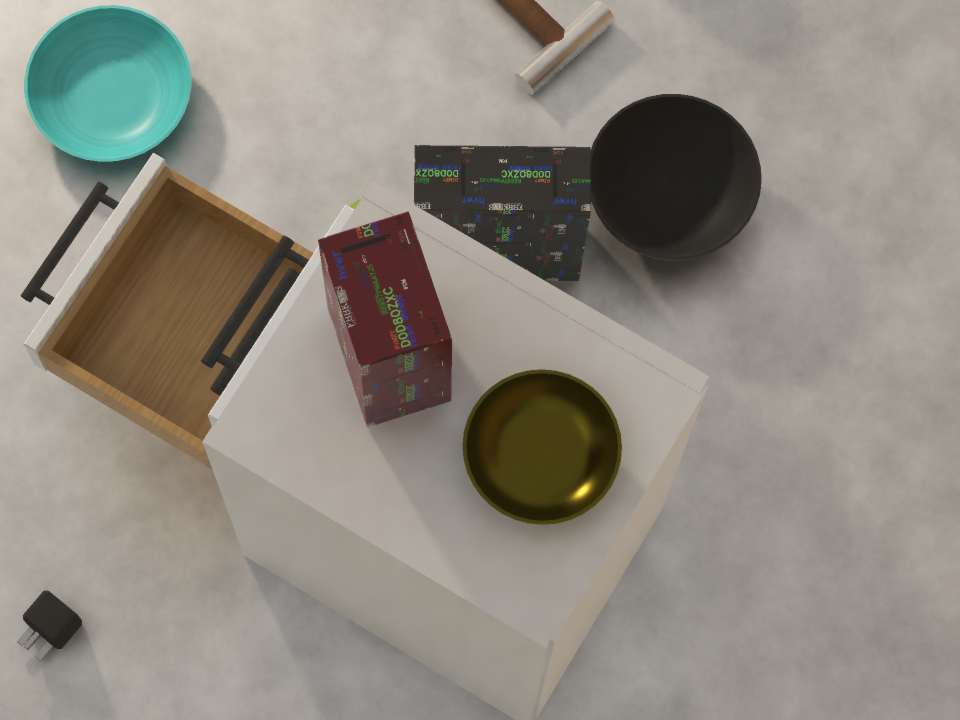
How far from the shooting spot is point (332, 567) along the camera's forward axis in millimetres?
2241

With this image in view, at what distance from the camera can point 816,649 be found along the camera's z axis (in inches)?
96.84

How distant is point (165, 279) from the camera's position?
2346 mm

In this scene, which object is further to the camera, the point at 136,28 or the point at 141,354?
the point at 136,28

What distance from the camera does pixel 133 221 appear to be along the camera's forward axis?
2303 millimetres

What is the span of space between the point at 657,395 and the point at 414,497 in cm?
20.3

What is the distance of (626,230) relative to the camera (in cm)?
254.5

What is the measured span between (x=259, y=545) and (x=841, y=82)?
739 millimetres

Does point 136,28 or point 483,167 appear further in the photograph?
point 136,28

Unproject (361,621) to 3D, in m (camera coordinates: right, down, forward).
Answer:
(-0.107, 0.237, 2.430)

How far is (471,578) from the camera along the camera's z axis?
202.0cm

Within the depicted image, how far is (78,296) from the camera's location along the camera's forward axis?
2.285m

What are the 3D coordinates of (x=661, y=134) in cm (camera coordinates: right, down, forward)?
(17.4, -21.6, 257.1)

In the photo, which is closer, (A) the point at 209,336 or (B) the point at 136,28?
(A) the point at 209,336

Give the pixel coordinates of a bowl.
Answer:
[107,83]

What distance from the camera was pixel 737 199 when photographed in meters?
2.547

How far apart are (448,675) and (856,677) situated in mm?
374

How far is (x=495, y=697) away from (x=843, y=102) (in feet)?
2.240
